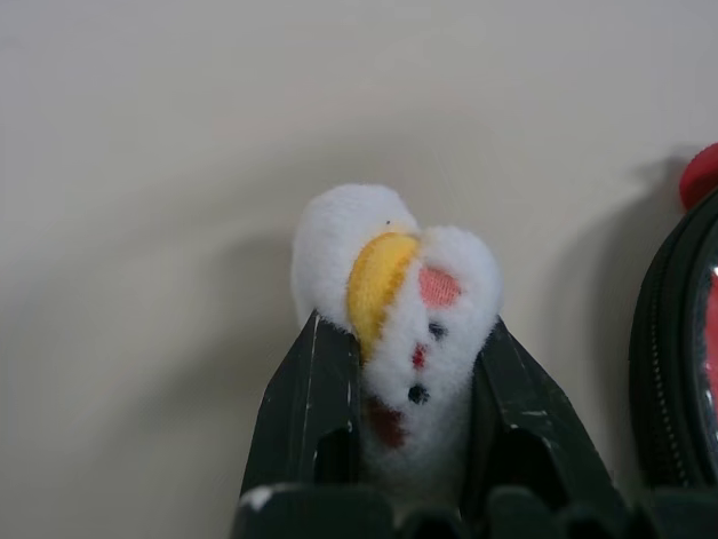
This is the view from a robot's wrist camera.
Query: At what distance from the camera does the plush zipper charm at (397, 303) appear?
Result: Estimated at 0.070 m.
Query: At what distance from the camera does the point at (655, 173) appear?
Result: Estimated at 0.143 m.
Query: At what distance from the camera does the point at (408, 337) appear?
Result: Estimated at 0.069 m.
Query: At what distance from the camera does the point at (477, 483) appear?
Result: Estimated at 0.066 m.
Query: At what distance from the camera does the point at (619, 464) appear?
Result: Estimated at 0.102 m.
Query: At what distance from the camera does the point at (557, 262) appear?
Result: Estimated at 0.124 m.
